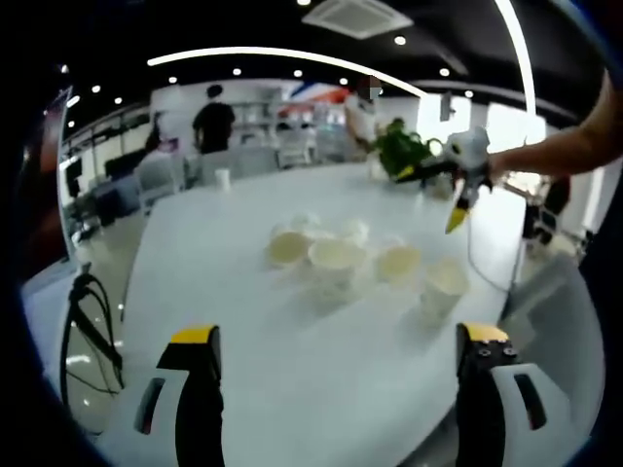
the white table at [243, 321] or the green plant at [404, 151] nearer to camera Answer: the white table
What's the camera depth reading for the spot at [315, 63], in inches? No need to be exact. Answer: ~159 in
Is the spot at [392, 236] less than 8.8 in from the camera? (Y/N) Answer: N
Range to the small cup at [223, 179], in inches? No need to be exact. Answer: ~33 in
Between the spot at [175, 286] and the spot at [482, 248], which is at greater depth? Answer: the spot at [482, 248]
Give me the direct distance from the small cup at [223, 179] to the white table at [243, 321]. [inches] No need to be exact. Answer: ~31 in
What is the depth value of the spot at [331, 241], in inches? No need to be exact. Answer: ~13 in
